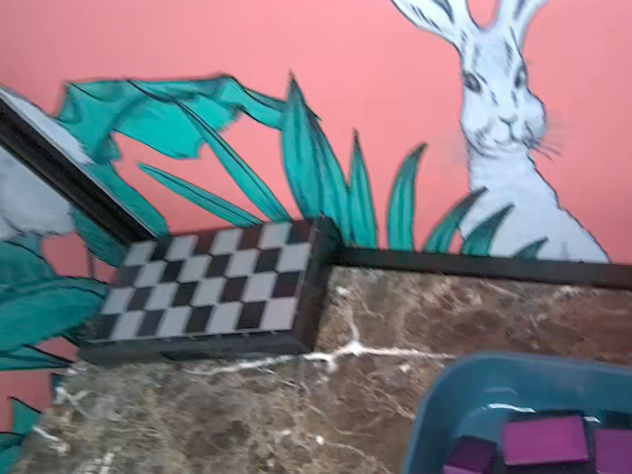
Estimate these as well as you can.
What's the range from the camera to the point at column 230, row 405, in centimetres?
Roughly 46.6 centimetres
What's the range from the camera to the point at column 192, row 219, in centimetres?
Roughly 65.5 centimetres
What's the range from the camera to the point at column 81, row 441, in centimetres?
Roughly 53.0 centimetres
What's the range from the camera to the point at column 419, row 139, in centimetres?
Roughly 38.7 centimetres
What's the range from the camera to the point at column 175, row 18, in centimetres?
Roughly 41.5 centimetres
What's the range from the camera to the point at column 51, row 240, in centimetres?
Roughly 66.2 centimetres
